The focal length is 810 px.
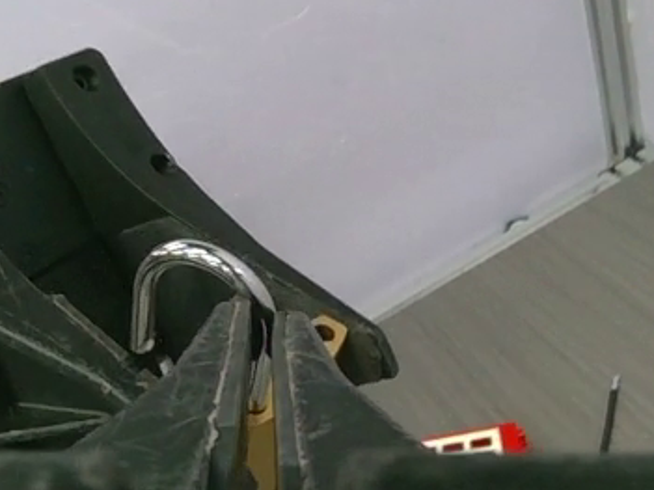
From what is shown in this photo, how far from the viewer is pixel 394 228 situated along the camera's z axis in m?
0.87

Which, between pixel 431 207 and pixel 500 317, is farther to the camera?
pixel 431 207

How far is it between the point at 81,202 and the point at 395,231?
66.8 cm

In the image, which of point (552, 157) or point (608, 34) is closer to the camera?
point (608, 34)

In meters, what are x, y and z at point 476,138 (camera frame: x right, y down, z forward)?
(0.155, -0.112, 0.856)

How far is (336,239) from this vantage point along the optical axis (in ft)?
2.77

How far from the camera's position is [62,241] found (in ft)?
0.70

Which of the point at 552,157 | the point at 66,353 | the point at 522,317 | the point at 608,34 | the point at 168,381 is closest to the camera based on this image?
the point at 168,381

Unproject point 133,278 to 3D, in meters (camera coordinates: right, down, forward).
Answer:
(-0.053, 0.009, 0.218)

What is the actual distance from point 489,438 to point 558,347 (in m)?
0.13

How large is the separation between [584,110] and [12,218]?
79.2 cm

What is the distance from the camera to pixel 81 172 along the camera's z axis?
21.4cm

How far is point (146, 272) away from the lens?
20.5cm

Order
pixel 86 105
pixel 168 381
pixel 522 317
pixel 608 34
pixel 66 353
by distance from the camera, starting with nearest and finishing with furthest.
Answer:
1. pixel 168 381
2. pixel 66 353
3. pixel 86 105
4. pixel 522 317
5. pixel 608 34

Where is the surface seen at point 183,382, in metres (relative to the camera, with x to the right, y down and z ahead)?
(-0.019, 0.018, 0.103)

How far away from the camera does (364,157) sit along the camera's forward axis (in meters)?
0.81

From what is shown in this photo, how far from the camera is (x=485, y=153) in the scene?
87.0 centimetres

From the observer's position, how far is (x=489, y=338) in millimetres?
756

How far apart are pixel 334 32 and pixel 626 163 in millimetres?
381

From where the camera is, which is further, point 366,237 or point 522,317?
point 366,237

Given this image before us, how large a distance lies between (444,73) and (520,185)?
180mm

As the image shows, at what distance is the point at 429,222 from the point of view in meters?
0.88

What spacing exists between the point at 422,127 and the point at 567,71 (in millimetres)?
174
